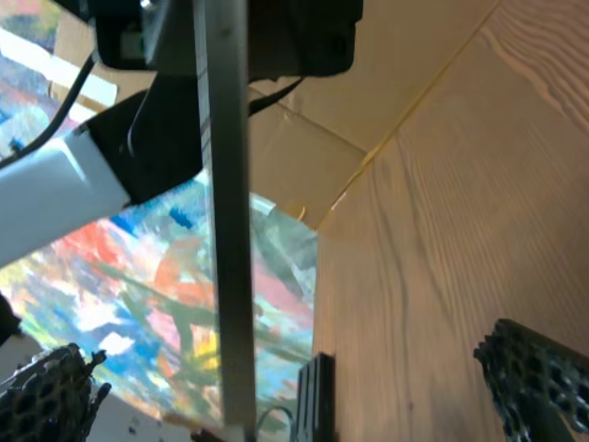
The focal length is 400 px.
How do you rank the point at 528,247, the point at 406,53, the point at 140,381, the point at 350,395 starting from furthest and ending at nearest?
the point at 140,381 → the point at 406,53 → the point at 350,395 → the point at 528,247

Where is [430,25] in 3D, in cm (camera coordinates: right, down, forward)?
(20.7, -30.0, 61.8)

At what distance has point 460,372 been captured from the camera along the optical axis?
346mm

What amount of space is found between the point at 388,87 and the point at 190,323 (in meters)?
0.833

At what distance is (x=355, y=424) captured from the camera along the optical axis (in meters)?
0.443

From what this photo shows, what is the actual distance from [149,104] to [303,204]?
64.1 cm

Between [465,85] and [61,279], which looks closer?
[465,85]

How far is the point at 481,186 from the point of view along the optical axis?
435 millimetres

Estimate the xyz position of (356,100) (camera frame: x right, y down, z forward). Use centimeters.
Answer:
(10.7, -21.1, 70.0)

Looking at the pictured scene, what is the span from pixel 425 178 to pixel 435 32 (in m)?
0.250

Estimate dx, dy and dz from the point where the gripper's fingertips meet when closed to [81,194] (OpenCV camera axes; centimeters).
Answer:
(-12.3, -5.0, 13.9)

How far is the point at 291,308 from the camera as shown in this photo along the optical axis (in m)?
1.057

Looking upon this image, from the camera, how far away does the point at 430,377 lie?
0.375 meters

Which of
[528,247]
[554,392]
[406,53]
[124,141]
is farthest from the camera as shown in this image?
[406,53]

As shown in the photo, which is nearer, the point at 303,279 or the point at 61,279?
the point at 303,279

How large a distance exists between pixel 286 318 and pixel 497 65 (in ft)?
2.570

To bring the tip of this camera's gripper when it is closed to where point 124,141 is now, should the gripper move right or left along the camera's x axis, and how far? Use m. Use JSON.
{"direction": "left", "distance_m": 0.092}

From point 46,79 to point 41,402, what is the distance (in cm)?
83.5

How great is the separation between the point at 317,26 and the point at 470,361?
304mm

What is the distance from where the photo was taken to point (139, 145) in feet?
0.730

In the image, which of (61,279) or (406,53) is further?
(61,279)

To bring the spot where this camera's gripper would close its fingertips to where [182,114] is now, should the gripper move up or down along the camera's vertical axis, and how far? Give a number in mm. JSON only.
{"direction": "up", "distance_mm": 93}

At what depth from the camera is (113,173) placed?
0.229 meters

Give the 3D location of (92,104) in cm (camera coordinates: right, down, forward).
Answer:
(-36.4, -20.9, 69.4)

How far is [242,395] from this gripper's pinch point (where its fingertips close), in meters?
0.010

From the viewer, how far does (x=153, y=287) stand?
3.486 feet

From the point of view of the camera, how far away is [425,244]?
47.9 cm
